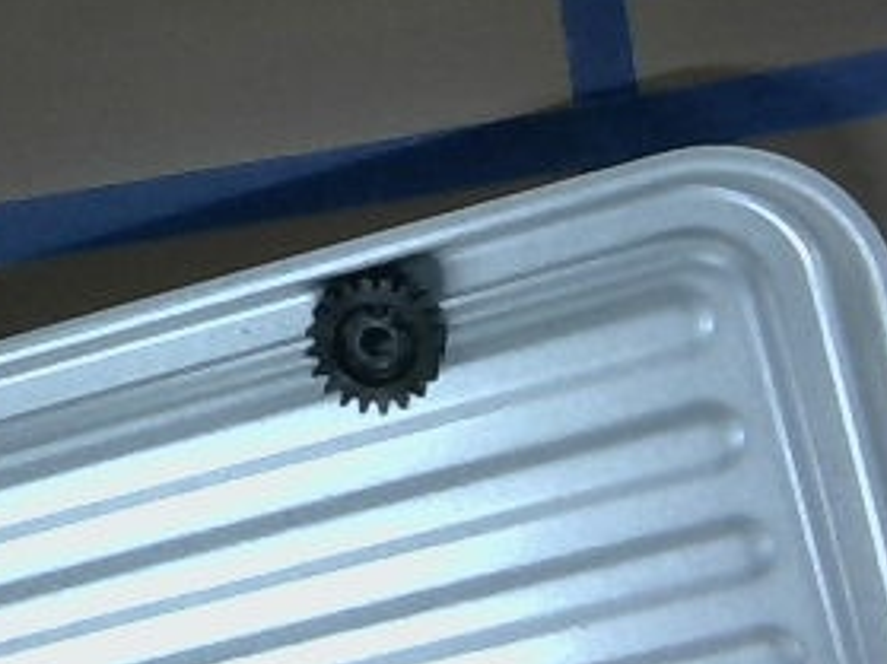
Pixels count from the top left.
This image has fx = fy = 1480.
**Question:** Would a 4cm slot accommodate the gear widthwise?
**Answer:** Yes.

